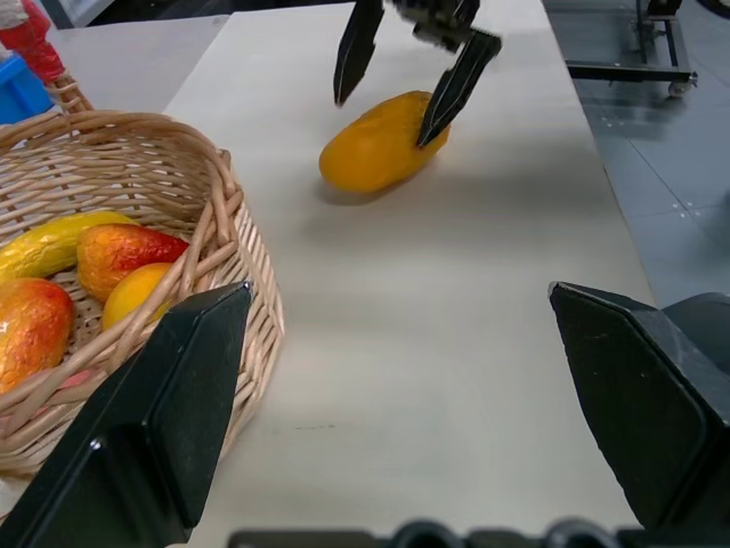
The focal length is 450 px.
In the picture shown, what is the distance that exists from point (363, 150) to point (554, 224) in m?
0.133

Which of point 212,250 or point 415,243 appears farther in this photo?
point 415,243

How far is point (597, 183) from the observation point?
1.020 feet

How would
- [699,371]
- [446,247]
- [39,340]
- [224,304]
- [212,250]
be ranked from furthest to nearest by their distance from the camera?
[446,247] > [39,340] > [212,250] > [224,304] > [699,371]

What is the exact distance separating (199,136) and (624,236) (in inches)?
9.99

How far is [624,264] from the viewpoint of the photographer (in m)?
0.263

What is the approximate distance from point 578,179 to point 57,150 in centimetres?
33.4

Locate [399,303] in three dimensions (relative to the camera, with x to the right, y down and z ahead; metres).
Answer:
(0.021, 0.016, 0.264)

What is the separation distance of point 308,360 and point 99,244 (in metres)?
0.135

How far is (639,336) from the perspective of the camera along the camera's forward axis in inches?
2.74

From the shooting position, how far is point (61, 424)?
0.469 feet

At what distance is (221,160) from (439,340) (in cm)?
14.3

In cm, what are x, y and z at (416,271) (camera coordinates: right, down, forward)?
(3.3, -0.3, 27.8)

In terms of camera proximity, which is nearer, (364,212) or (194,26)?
(364,212)

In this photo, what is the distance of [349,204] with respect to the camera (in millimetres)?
325

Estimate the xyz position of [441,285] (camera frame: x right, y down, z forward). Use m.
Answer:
(0.046, 0.006, 0.268)

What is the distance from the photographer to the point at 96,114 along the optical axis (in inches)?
9.87

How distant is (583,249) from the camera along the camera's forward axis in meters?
0.274

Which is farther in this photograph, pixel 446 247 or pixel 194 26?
pixel 194 26

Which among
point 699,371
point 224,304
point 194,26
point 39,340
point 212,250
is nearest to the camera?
point 699,371

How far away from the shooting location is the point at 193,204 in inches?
10.93

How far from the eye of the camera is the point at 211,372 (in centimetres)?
7.7

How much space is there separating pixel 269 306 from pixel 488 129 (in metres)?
0.241
